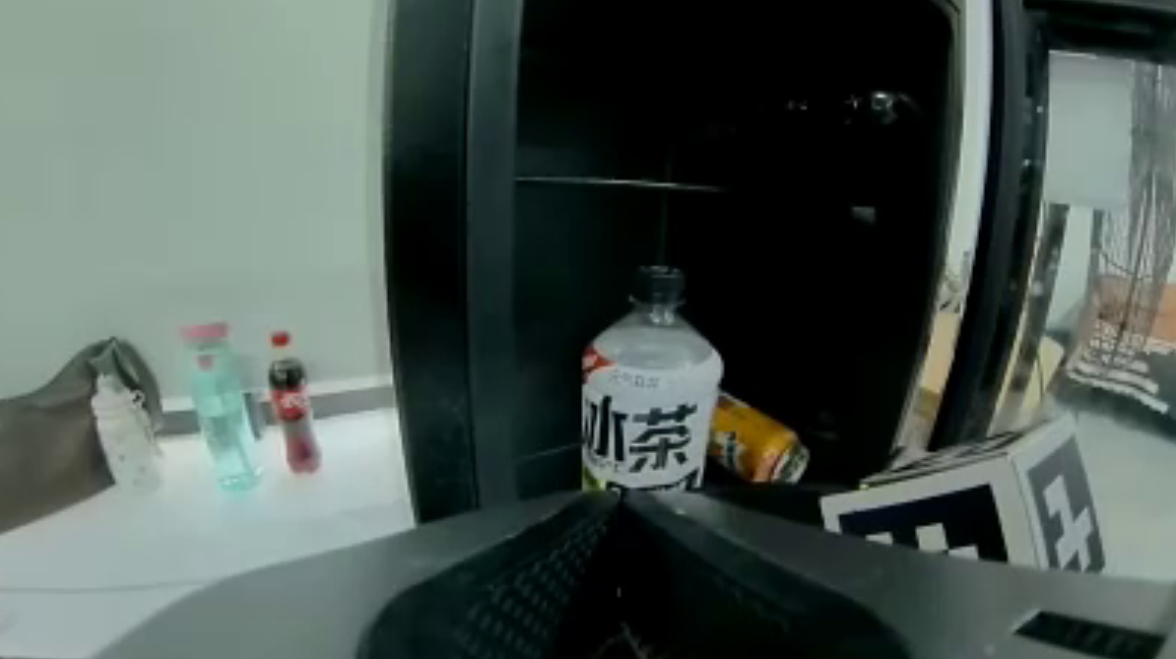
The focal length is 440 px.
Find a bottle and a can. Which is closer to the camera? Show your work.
Bottle: pixel (648, 400), depth ≈ 23.7 cm
Can: pixel (751, 447), depth ≈ 39.3 cm
Compare the depths: 23.7 < 39.3
Closer to the camera: bottle
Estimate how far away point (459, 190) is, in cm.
11.4
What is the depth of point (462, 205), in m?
0.115
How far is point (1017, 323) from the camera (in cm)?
26.6
